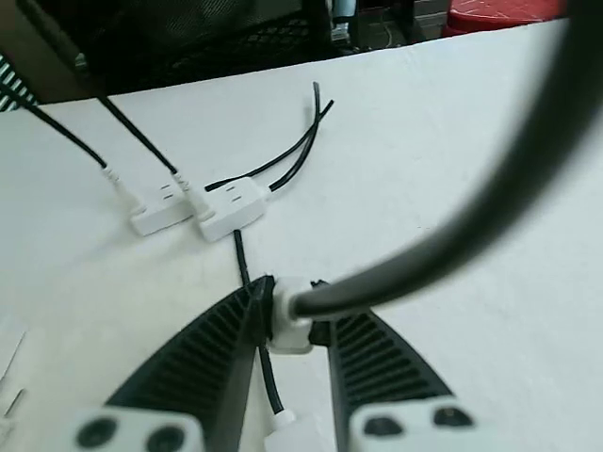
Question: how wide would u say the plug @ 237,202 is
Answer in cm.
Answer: Around 3.1 centimetres, I'd say.

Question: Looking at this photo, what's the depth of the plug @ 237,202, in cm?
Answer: I'd say 29.0 centimetres.

